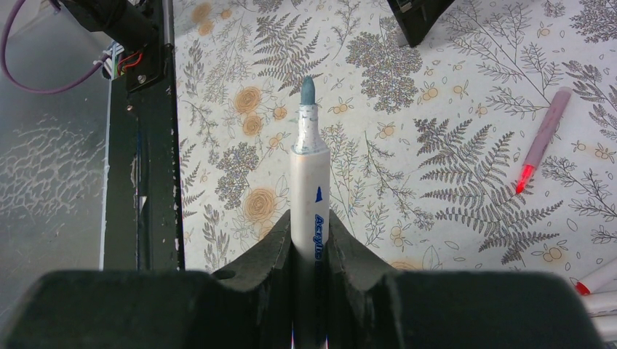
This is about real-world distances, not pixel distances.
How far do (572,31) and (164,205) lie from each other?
486mm

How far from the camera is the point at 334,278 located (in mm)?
77

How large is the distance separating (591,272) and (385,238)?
156 millimetres

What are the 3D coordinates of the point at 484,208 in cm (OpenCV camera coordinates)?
(15.3, 2.7, 27.7)

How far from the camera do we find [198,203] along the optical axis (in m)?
0.39

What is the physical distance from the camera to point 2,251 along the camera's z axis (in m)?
0.50

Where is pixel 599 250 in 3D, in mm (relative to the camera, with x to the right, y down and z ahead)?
(222, 56, 240)

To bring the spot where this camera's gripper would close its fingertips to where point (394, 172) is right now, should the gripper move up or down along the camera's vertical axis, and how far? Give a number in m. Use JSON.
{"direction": "up", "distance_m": 0.024}

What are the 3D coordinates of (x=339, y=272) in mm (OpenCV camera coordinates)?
(7, 23, 78)

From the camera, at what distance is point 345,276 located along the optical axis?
7.3 centimetres

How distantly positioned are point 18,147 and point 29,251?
225 mm

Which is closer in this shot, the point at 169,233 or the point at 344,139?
the point at 344,139

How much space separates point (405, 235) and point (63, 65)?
71.2 cm

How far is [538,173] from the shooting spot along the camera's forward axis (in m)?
0.27

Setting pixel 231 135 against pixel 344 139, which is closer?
pixel 344 139

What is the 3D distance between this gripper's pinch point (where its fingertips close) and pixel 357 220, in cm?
17.2

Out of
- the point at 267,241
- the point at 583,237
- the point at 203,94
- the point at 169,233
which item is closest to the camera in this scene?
the point at 267,241

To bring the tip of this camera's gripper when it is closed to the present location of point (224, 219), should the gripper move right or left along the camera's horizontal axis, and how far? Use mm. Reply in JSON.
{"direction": "left", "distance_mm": 101}

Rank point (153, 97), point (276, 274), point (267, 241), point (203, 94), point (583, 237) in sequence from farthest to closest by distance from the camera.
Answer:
point (153, 97), point (203, 94), point (583, 237), point (267, 241), point (276, 274)

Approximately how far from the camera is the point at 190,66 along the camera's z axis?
476 mm

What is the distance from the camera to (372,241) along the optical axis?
0.992 feet

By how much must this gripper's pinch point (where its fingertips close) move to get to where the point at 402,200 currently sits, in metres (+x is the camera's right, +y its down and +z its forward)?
(0.089, 0.003, 0.155)

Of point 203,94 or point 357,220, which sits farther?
point 203,94

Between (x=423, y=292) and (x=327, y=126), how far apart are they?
0.33 metres

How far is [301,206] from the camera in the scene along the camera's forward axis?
9.5cm

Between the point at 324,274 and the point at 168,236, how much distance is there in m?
0.34

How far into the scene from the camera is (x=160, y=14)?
1.753 feet
